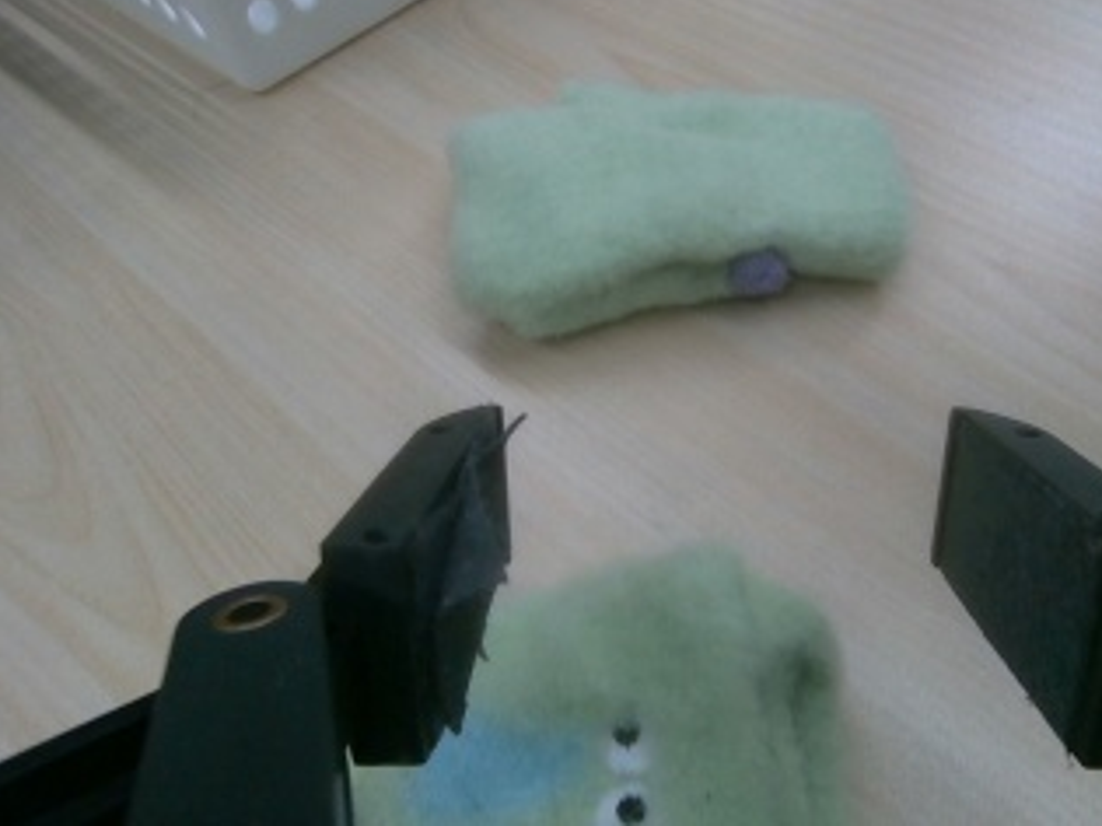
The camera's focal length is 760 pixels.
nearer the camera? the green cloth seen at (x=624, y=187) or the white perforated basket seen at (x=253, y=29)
The green cloth.
